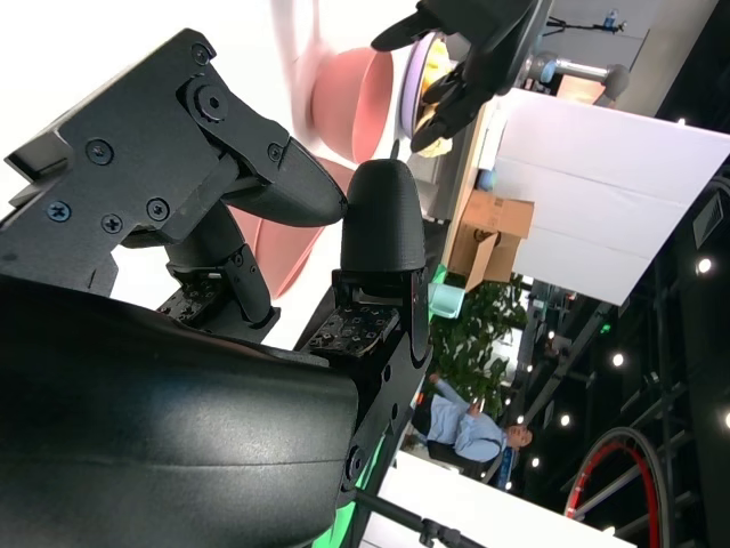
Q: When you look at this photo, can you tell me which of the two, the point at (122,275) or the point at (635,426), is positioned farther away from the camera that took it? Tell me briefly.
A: The point at (635,426).
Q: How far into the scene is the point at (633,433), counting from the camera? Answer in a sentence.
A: It's 4.10 meters away.
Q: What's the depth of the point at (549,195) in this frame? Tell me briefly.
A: 2.10 meters, roughly.
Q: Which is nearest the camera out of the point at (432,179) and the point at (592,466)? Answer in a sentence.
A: The point at (432,179) is the nearer one.
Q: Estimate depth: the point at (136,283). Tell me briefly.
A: Somewhere near 0.28 meters.
